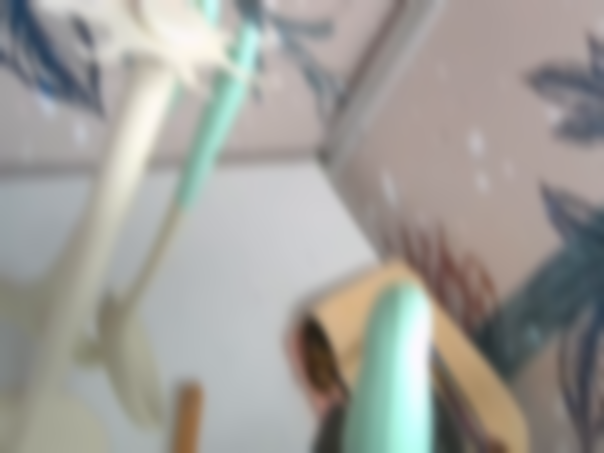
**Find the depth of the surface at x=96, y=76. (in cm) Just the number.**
64.0

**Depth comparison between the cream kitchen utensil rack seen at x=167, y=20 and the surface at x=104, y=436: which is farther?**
surface at x=104, y=436

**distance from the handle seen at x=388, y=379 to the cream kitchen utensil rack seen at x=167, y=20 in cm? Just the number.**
16.5

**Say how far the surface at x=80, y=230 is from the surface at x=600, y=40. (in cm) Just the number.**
65.3

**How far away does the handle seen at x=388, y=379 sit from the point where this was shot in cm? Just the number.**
7.2

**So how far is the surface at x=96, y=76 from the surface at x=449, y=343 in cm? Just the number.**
61.1

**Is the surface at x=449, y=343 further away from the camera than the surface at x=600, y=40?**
yes

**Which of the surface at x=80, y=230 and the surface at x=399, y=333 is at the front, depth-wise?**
surface at x=399, y=333

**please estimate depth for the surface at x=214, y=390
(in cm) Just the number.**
56.8

